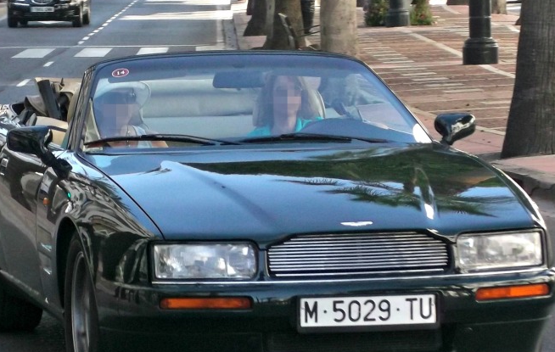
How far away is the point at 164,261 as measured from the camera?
5.65 metres

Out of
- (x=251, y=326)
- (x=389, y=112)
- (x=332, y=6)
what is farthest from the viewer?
(x=332, y=6)

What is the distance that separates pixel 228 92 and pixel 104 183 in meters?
1.05

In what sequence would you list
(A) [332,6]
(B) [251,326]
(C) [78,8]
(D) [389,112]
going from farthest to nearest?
(C) [78,8] > (A) [332,6] > (D) [389,112] > (B) [251,326]

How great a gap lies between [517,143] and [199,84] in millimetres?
7394

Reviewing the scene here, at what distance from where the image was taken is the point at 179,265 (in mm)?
5643

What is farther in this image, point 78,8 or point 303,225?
point 78,8

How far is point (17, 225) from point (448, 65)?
61.0 feet

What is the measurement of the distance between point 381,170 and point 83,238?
1.14 meters

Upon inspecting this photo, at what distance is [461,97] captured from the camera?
2021cm

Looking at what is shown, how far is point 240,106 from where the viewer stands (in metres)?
7.03

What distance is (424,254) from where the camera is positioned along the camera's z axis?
571 cm

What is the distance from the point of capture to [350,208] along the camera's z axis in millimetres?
5774

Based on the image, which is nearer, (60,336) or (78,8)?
(60,336)

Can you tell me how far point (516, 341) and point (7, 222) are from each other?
8.75 ft

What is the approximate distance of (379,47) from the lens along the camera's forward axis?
96.7ft

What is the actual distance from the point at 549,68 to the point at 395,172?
7934 mm

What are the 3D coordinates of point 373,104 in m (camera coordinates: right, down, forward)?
(0.42, -0.31, 7.24)

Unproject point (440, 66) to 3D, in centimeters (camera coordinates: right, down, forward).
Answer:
(247, -165, 2533)

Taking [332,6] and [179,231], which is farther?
[332,6]

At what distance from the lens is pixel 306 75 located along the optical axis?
7190mm

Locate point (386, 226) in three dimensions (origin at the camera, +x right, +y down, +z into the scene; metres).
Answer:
(0.37, 0.17, 5.69)

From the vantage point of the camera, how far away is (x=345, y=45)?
2358cm
